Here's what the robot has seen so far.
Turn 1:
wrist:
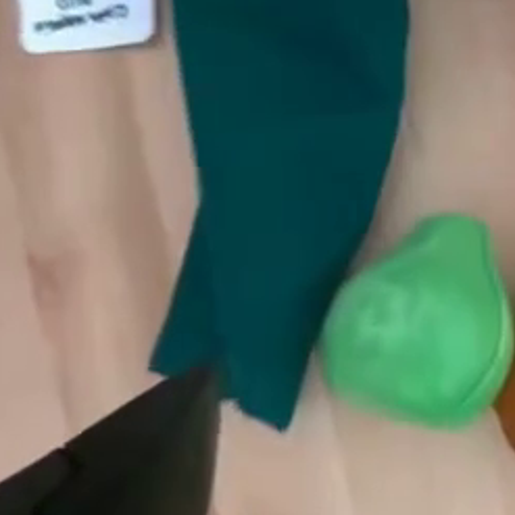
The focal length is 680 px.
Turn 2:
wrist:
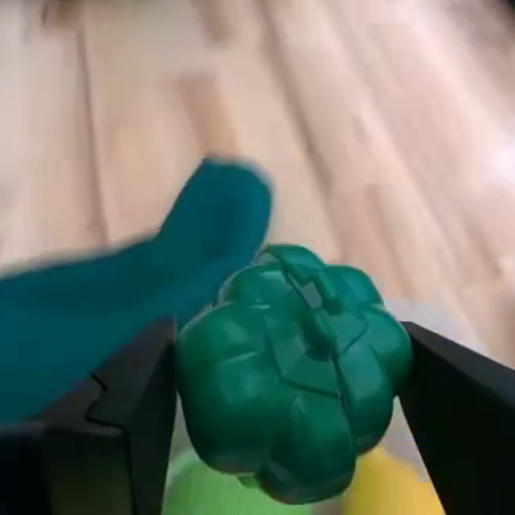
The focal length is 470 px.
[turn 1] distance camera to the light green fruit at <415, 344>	170 mm
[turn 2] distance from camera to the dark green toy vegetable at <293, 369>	81 mm
